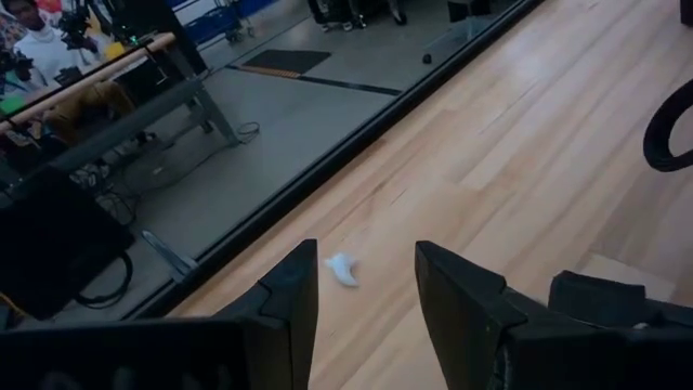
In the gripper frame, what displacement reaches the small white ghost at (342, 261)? 16 millimeters to the left, 97 millimeters down and 165 millimeters forward.
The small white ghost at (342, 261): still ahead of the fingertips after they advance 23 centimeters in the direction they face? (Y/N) N.
